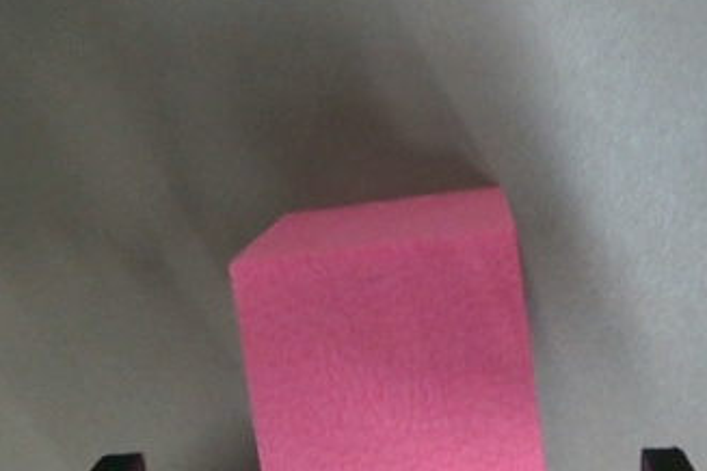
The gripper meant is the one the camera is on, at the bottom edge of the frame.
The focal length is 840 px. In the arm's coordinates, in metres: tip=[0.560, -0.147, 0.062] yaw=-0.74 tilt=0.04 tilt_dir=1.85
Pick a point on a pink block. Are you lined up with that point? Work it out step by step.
Pink block: pixel (383, 316)
Where the gripper would land: (400, 452)
Error right in the image ≈ -0.003 m
Error up in the image ≈ 0.028 m
Image right, in the arm's axes = (cos(yaw), sin(yaw)) = (cos(-0.74), sin(-0.74)) = (0.738, -0.674)
Image up, in the arm's axes = (-sin(yaw), cos(yaw)) = (0.674, 0.738)
Move = error right × image right + error up × image up = -0.003 × (0.738, -0.674) + 0.028 × (0.674, 0.738) = (0.017, 0.023) m
New position = tip + move = (0.560, -0.147) + (0.017, 0.023) = (0.577, -0.124) m
Distance to move = √(0.017² + 0.023²) = 0.029 m
Lined up (within 0.02 m)? 0.029 ≥ 0.02, so no
